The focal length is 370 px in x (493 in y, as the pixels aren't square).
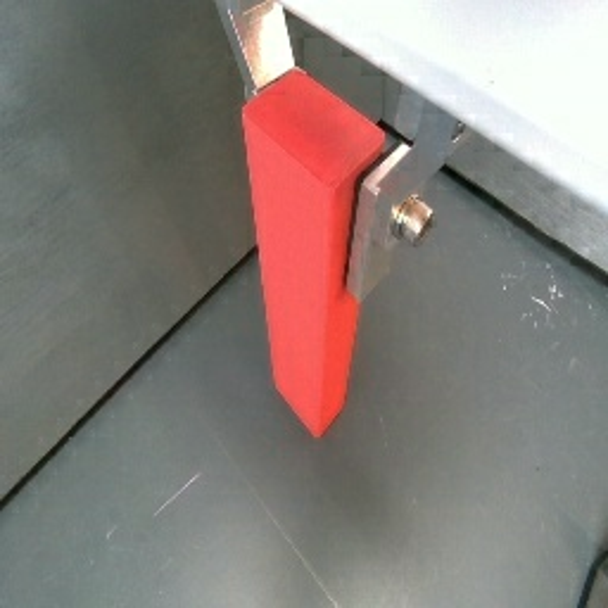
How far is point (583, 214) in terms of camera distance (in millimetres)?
269

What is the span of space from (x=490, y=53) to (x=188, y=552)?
0.211 meters

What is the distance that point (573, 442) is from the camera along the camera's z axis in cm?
22.2

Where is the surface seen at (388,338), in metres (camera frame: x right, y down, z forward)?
(0.063, 0.016, 0.254)

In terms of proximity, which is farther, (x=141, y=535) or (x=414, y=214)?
(x=141, y=535)

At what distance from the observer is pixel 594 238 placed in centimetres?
26.6

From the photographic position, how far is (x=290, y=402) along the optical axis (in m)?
0.232

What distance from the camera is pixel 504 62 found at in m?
0.062

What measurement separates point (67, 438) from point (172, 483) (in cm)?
7.2

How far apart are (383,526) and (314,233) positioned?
0.139 m

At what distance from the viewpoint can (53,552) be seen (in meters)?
0.201

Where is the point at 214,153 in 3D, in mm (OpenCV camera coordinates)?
(-57, -81, 261)

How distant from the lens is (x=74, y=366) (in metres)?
0.223

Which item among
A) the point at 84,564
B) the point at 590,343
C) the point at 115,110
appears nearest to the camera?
the point at 84,564

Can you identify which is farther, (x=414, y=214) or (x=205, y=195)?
(x=205, y=195)

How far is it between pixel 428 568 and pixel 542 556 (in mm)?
61

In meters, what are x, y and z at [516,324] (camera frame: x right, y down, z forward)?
(0.154, 0.009, 0.258)

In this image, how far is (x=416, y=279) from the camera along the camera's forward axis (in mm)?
276

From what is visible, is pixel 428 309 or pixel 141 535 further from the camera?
pixel 428 309

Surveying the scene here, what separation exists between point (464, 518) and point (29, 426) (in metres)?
0.250

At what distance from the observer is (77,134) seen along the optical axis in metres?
0.215

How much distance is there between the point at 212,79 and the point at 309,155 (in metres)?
0.172

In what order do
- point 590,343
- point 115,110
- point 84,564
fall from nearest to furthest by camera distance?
1. point 84,564
2. point 115,110
3. point 590,343
